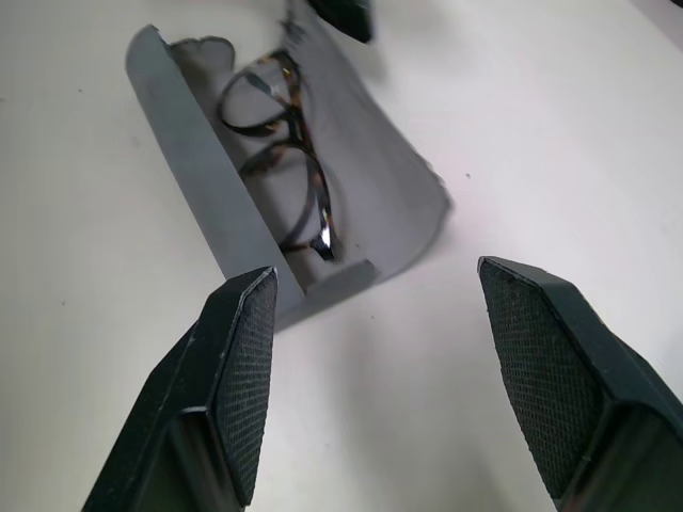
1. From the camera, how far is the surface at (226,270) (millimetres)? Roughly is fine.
about 168 mm
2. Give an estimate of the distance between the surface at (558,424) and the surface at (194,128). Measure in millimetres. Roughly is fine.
about 178 mm
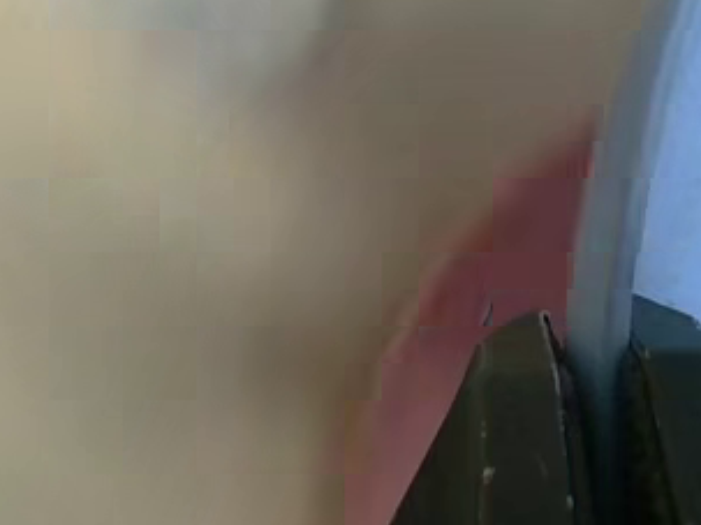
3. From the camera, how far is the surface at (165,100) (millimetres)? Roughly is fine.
about 165 mm
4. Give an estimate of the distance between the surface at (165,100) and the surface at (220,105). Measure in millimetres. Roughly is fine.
about 10 mm
